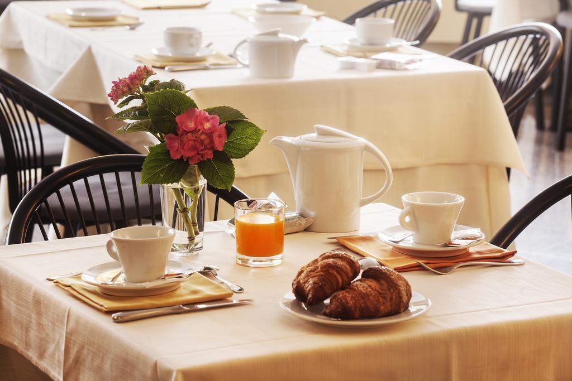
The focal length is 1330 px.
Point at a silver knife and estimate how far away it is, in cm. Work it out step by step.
Position in the image: (174, 310)
Opposite edges: (111, 317), (252, 300)
Span in pixels = √((252 - 111)² + (317 - 300)²) = 142 px
Physical span ≈ 18.7 cm
Distance from the camera = focal length · physical span / span in pixels = 1330 · 18.7 / 142 = 175.1 cm
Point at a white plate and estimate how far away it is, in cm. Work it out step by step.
Position in the image: (317, 309)
Opposite edges: (281, 306), (425, 312)
Span in pixels = √((425 - 281)² + (312 - 306)²) = 144 px
Physical span ≈ 18.8 cm
Distance from the camera = focal length · physical span / span in pixels = 1330 · 18.8 / 144 = 173.6 cm
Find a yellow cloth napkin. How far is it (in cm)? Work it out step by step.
Position in the image: (409, 261)
Opposite edges: (337, 239), (510, 256)
Span in pixels = √((510 - 337)² + (256 - 239)²) = 174 px
Physical span ≈ 26.1 cm
Distance from the camera = focal length · physical span / span in pixels = 1330 · 26.1 / 174 = 199.5 cm
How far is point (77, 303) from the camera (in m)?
1.799
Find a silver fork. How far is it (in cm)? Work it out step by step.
Position in the image: (465, 264)
Opposite edges: (418, 264), (524, 261)
Span in pixels = √((524 - 418)² + (264 - 261)²) = 106 px
Physical span ≈ 15.5 cm
Distance from the camera = focal length · physical span / span in pixels = 1330 · 15.5 / 106 = 194.5 cm
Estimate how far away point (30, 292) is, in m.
1.873
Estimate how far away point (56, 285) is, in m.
1.864
